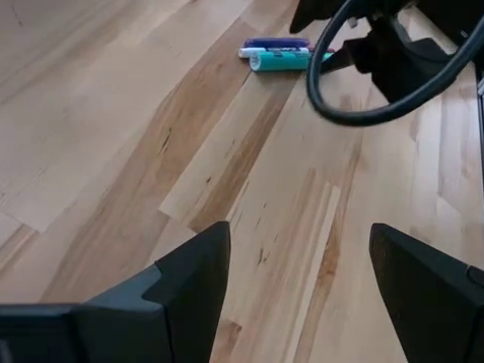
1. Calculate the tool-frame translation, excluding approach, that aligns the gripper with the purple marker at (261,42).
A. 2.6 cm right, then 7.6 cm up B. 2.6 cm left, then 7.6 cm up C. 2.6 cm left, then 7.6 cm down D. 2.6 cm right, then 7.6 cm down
B
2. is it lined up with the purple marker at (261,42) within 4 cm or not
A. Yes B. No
B
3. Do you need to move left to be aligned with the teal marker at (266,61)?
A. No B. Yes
B
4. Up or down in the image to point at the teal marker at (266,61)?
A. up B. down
A
